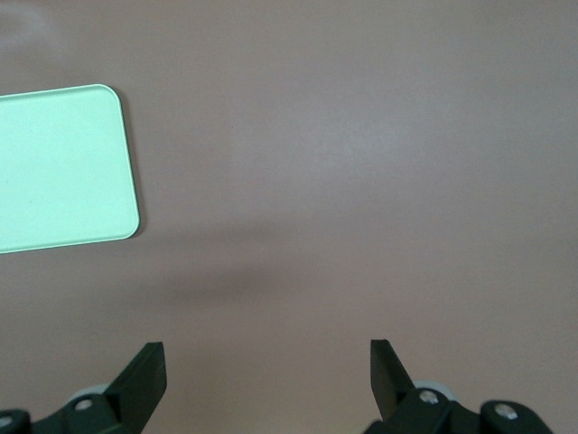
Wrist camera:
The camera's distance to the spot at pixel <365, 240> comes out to 24.3 inches.
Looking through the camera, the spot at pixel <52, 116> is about 23.4 inches away.
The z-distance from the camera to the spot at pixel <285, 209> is 24.1 inches.
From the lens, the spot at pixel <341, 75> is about 23.1 inches away.
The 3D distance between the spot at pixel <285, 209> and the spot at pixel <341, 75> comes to 9.6 inches.
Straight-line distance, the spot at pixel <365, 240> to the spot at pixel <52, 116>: 22.9 inches.
